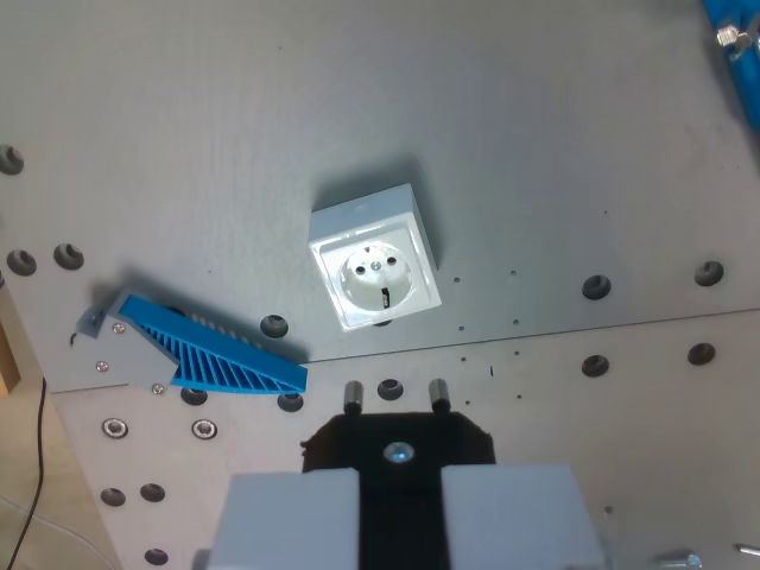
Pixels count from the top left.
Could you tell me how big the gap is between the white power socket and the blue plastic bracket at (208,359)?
approximately 63 millimeters
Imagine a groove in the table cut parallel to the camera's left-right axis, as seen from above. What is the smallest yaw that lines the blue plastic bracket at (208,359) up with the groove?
approximately 28 degrees
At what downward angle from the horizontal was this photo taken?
approximately 62 degrees
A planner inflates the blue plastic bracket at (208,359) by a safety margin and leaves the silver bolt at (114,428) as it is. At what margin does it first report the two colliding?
approximately 84 millimeters
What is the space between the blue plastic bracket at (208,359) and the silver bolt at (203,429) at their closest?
approximately 59 millimeters
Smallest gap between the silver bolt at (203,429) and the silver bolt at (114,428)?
approximately 47 millimeters
